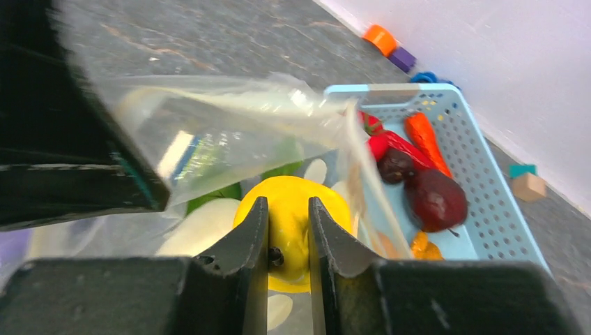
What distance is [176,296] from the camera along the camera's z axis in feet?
0.124

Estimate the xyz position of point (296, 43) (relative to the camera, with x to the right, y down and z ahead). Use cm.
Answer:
(0.4, -21.5, 51.9)

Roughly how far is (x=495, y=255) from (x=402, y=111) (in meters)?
0.231

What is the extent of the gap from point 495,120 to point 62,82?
608mm

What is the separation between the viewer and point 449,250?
16.00 inches

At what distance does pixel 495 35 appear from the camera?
447mm

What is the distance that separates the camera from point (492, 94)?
50.2cm

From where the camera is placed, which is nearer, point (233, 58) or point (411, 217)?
point (411, 217)

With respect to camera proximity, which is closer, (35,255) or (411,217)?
(35,255)

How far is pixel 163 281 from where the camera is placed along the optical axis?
1.40 inches

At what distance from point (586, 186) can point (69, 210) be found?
2.242 feet

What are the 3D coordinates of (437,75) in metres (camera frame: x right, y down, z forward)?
(0.260, -0.169, 0.543)

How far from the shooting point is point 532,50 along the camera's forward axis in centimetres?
42.9

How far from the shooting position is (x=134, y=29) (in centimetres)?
45.9

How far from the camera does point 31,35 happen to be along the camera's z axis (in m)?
0.092

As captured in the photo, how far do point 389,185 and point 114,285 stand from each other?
0.426 meters

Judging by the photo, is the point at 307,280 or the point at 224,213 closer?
the point at 307,280

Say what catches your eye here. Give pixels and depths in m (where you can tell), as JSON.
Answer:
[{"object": "basket", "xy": [488, 181], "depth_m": 0.390}, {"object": "dark maroon ball", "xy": [435, 199], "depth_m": 0.361}, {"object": "yellow pepper", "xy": [334, 209]}, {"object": "orange carrot", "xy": [425, 136], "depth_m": 0.442}, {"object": "red chili", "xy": [383, 143], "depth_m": 0.391}]
